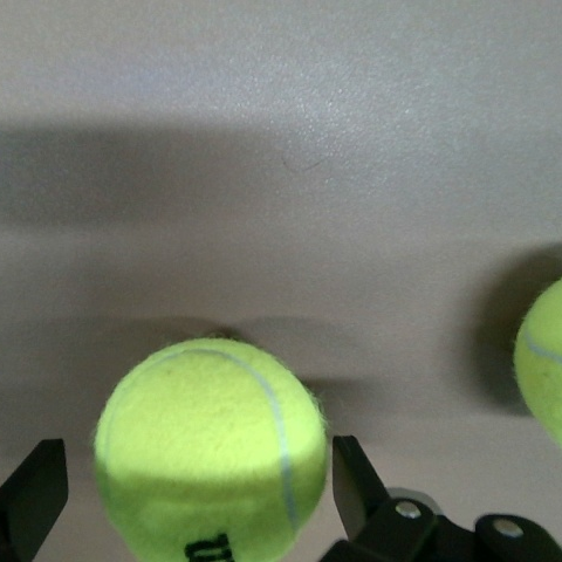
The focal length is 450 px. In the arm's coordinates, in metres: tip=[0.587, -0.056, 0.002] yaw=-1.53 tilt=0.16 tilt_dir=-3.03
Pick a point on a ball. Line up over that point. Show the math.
Ball: pixel (210, 433)
Where the gripper would land: (200, 438)
Offset right in the image ≈ 0.005 m
Offset up in the image ≈ 0.034 m
Image right, in the arm's axes = (cos(yaw), sin(yaw)) = (cos(-1.53), sin(-1.53)) = (0.041, -0.999)
Image up, in the arm's axes = (-sin(yaw), cos(yaw)) = (0.999, 0.041)
Move = offset right * image right + offset up * image up = 0.005 * (0.041, -0.999) + 0.034 * (0.999, 0.041) = (0.034, -0.004) m
New position = tip + move = (0.587, -0.056) + (0.034, -0.004) = (0.621, -0.060) m
Length of the move = sqrt(0.034^2 + (-0.004)^2) = 0.034 m
Lined up already (within 0.02 m)? 0.034 >= 0.02, so no
